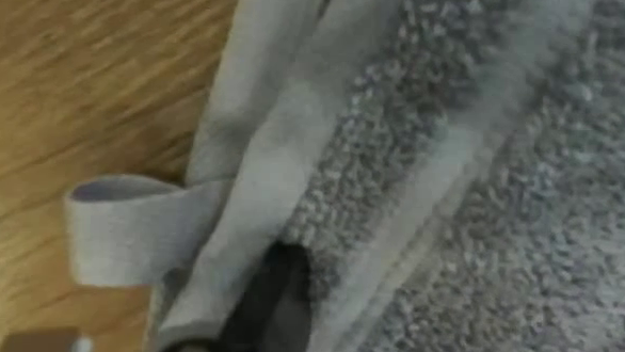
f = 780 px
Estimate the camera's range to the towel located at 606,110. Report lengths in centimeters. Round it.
About 14 centimeters.
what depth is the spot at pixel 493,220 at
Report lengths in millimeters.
Approximately 149 millimeters.
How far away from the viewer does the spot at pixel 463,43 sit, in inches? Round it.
5 inches from the camera.
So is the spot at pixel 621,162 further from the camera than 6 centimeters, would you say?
Yep.
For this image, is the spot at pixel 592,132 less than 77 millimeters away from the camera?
Nope.
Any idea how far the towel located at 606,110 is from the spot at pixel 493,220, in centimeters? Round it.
The distance is about 3 centimeters.
